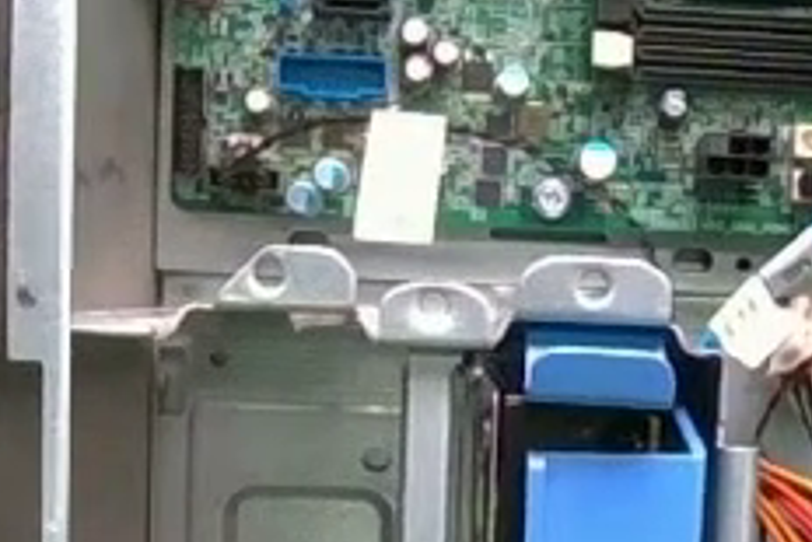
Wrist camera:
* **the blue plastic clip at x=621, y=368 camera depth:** 15.3 cm
